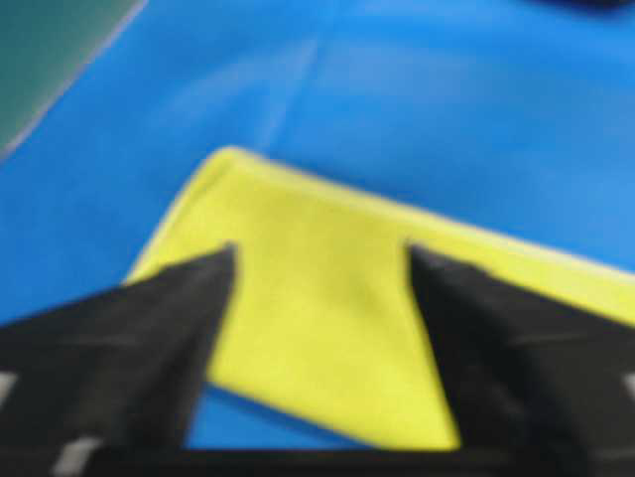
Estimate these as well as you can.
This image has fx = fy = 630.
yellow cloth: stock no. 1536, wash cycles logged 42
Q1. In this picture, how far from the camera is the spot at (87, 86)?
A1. 467mm

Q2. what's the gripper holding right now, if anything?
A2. Nothing that can be seen

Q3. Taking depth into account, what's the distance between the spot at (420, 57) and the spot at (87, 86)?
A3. 257mm

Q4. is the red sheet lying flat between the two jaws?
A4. The sheet between the jaws is yellow, not red.

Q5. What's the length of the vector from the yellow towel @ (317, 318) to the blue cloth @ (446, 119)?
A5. 195mm

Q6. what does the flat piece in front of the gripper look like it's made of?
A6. It looks like soft fabric, like a towel or cloth.

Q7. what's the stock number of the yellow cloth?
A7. The yellow cloth's stock number is 1536.

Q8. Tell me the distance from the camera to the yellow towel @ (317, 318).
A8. 346mm

